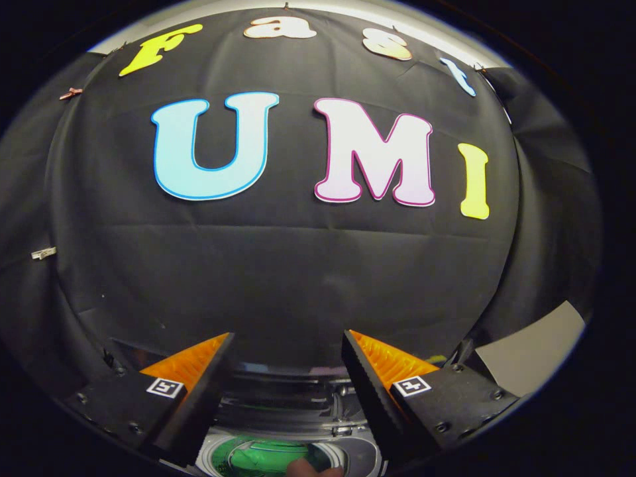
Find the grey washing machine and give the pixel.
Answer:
(293, 404)

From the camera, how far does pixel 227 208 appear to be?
0.450 metres

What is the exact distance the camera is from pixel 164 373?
0.065 metres

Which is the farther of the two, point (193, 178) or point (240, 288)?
point (240, 288)

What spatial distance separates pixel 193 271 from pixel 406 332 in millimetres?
713

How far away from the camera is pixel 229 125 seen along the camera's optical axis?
407 millimetres

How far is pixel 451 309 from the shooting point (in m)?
0.683

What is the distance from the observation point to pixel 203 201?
433 millimetres

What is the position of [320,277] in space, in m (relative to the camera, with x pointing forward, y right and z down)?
(0.536, 0.007, 0.113)

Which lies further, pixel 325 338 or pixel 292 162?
pixel 325 338

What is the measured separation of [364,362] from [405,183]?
53.8cm

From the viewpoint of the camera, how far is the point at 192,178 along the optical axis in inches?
16.36

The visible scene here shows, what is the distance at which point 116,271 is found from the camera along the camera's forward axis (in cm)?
40.8

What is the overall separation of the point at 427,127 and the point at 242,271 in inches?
27.57

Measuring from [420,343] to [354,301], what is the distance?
1.393 feet

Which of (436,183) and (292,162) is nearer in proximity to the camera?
(292,162)

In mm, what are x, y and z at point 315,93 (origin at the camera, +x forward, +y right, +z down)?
(428, 7, -420)

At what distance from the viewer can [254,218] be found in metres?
0.469
